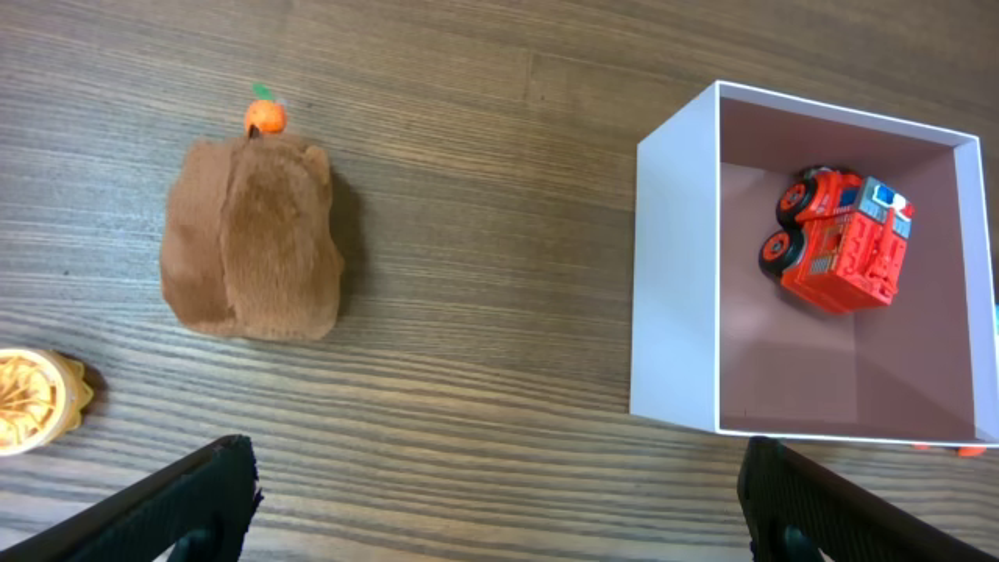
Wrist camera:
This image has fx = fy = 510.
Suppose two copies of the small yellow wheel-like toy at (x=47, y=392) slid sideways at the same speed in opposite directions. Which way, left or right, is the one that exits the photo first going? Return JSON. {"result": "left"}
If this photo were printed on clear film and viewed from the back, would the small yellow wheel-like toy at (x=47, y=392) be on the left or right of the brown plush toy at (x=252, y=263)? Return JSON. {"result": "right"}
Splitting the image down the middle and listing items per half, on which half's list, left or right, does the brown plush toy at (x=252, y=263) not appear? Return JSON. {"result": "right"}
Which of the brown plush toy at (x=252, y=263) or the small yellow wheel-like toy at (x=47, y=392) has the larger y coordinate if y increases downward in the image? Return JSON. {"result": "the small yellow wheel-like toy"}
